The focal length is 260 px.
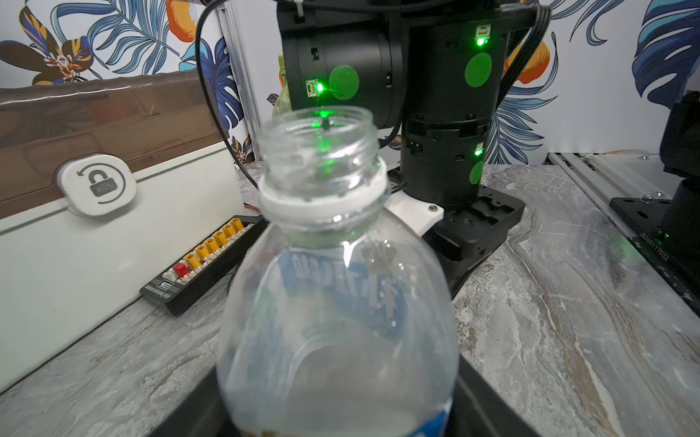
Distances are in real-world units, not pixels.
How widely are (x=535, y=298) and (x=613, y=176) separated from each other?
1.120 feet

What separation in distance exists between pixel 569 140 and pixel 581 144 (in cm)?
2.4

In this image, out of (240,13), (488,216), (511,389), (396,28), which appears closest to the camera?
(396,28)

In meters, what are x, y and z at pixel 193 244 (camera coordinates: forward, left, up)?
(0.337, 0.208, -0.032)

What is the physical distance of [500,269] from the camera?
292mm

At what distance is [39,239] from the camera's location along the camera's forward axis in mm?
212

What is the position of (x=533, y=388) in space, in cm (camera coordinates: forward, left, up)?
(19.5, -13.1, -11.4)

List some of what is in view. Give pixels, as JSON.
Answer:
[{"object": "white neck ring", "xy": [320, 202]}]

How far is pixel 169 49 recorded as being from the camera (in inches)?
20.28

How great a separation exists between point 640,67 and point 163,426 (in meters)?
0.728

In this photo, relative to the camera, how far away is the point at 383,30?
12.9 cm

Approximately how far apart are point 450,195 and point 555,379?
15.1cm

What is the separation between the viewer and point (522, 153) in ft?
1.850

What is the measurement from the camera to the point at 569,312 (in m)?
0.242

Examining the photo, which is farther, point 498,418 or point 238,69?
point 238,69

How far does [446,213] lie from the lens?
0.181 metres

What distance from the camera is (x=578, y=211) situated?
0.368 m

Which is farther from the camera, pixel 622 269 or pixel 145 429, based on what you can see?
pixel 622 269
